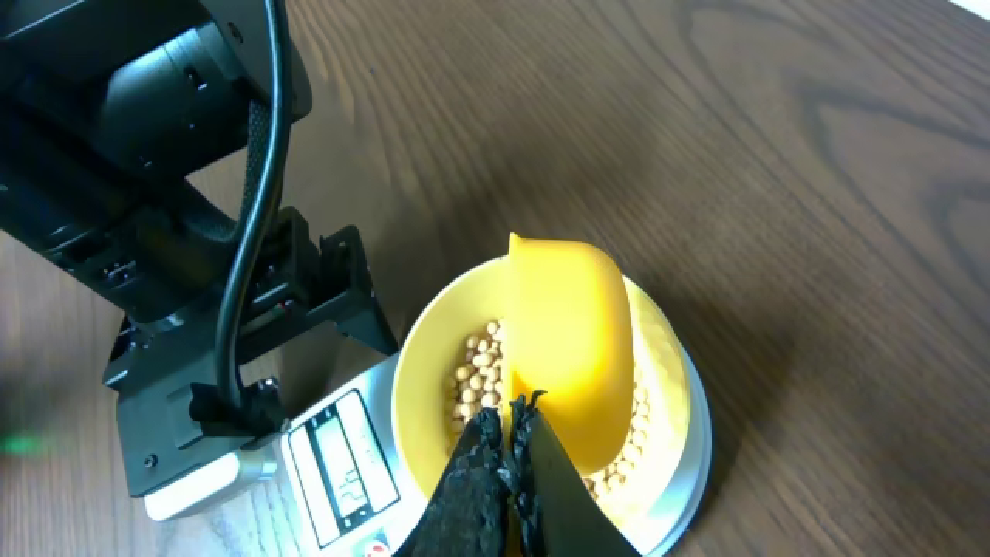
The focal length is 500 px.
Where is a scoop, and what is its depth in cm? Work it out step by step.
Pixel: (571, 341)
Opposite edges: (508, 353), (632, 355)
Size in the image = √((632 - 508)² + (355 - 353)²) = 124 px
Physical size ≈ 2.8 cm
Depth = focal length · physical size / size in the image = 500 · 2.8 / 124 = 11.3 cm
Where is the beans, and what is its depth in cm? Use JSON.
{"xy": [483, 372], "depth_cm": 24.2}
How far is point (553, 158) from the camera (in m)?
0.339
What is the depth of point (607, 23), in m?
0.372
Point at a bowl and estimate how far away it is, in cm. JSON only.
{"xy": [421, 364], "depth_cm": 22.7}
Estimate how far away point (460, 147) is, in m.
0.364
